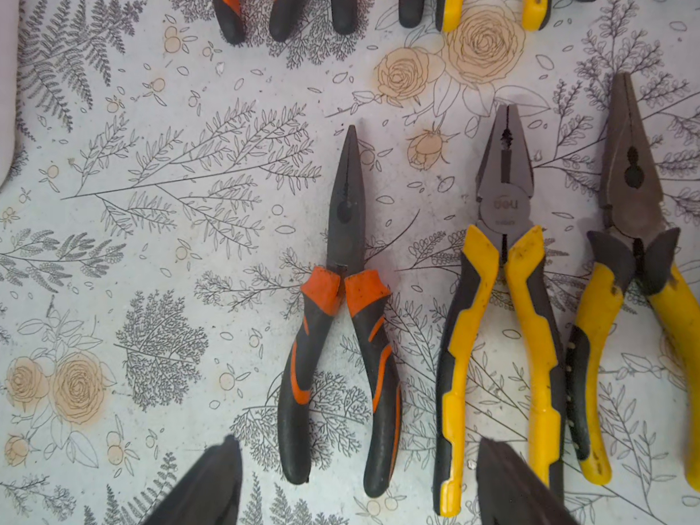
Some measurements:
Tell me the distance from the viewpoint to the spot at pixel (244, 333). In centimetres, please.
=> About 21.2cm.
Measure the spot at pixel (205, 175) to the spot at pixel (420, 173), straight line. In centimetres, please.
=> About 12.2cm.
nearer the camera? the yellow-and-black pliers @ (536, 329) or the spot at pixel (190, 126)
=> The yellow-and-black pliers @ (536, 329).
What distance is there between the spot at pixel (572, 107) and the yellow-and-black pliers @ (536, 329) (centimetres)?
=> About 9.9cm.
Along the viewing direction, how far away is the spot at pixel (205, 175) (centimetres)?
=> About 22.2cm.
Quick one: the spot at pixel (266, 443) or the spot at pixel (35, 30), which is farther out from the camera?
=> The spot at pixel (35, 30).
